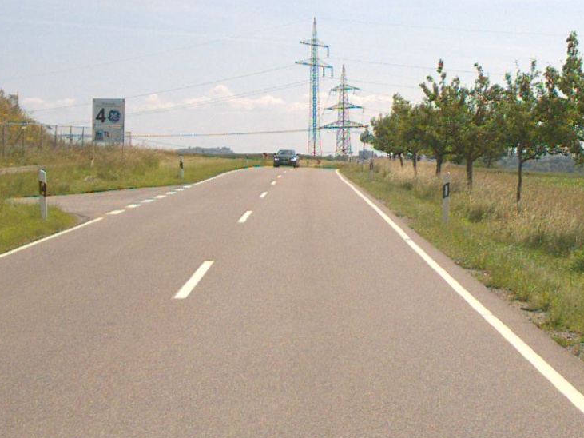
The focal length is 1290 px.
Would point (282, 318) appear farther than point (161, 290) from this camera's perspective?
No

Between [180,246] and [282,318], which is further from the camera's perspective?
[180,246]

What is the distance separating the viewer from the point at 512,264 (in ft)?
54.3

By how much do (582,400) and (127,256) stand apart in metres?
10.7

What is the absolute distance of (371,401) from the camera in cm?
786

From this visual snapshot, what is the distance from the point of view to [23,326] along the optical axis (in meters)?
11.2

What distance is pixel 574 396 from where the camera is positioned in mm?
8147

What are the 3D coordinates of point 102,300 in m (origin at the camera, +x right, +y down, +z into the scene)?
(-1.88, 0.77, 13.00)

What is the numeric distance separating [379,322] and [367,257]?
6694 millimetres

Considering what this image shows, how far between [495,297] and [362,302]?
1.62m

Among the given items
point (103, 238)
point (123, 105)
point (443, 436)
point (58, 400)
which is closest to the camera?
point (443, 436)

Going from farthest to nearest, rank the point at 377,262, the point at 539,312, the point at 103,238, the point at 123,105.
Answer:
the point at 123,105 → the point at 103,238 → the point at 377,262 → the point at 539,312

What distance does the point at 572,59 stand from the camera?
22679mm

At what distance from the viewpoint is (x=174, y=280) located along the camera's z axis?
14902 mm

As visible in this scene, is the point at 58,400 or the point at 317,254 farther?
the point at 317,254

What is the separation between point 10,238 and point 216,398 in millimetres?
13502

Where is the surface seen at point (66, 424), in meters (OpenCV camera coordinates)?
(-1.23, 1.07, 7.20)

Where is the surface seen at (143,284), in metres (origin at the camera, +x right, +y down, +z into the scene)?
(-1.64, 0.69, 14.40)

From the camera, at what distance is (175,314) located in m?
11.9

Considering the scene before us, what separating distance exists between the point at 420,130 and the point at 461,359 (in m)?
44.5

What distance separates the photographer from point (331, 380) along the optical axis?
8564 mm

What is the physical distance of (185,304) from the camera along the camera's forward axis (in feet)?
41.0

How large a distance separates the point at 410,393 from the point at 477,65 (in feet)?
124
